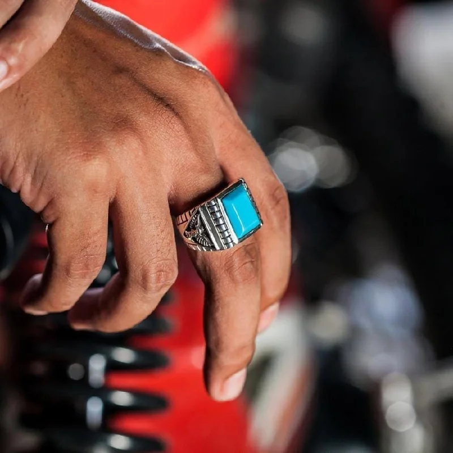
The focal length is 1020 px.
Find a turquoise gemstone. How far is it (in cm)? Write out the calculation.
Location: (240, 212)
Edges: (233, 189), (247, 234)
Apparent span = √((247 − 233)² + (234 − 189)²) = 47 px
Physical span ≈ 1.5 cm
Depth = focal length × physical span / apparent span = 1020 × 1.5 / 47 = 32.6 cm
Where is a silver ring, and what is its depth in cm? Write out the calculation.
Location: (221, 219)
Edges: (183, 239), (255, 203)
Apparent span = √((255 − 183)² + (239 − 203)²) = 80 px
Physical span ≈ 2.5 cm
Depth = focal length × physical span / apparent span = 1020 × 2.5 / 80 = 31.9 cm
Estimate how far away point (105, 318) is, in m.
0.335
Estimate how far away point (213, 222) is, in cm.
31.3
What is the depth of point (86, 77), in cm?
30.9
